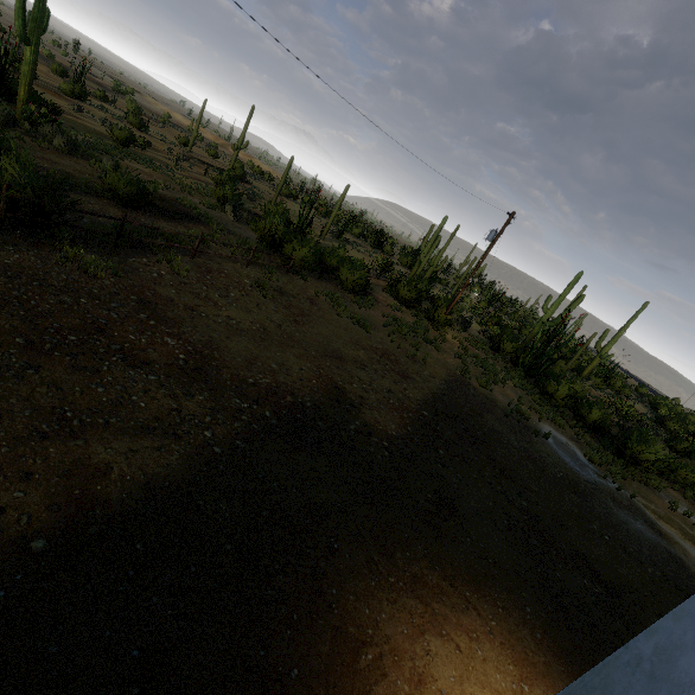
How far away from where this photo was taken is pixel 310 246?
1816 centimetres

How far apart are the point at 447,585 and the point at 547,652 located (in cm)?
172

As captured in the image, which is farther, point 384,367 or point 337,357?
point 384,367

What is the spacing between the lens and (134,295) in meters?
8.73

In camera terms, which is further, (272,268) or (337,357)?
(272,268)

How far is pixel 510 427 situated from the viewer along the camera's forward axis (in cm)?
1494

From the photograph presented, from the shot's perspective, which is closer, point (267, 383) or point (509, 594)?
point (509, 594)

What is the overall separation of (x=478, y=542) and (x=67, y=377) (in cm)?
742

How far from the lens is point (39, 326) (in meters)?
6.18

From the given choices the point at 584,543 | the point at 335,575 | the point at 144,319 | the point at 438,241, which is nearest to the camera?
the point at 335,575

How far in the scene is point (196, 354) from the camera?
7.72 meters

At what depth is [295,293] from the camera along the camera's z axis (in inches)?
601

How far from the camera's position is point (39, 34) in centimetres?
1869

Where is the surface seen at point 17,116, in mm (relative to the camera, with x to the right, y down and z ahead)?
(-17582, -12289, 19930)

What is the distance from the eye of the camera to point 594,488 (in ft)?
45.2

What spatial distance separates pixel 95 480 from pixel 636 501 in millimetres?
18462

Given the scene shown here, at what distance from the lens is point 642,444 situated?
60.2 ft

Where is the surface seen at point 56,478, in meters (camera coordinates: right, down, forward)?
(-3.16, 1.42, 4.06)

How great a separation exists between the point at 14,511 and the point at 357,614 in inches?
149

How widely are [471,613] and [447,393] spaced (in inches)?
375

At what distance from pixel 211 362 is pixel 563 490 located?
11.2 meters

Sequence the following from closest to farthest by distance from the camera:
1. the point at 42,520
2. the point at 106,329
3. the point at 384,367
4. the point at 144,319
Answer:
the point at 42,520
the point at 106,329
the point at 144,319
the point at 384,367

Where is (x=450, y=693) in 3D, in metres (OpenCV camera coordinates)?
(1.15, 3.87, 4.26)
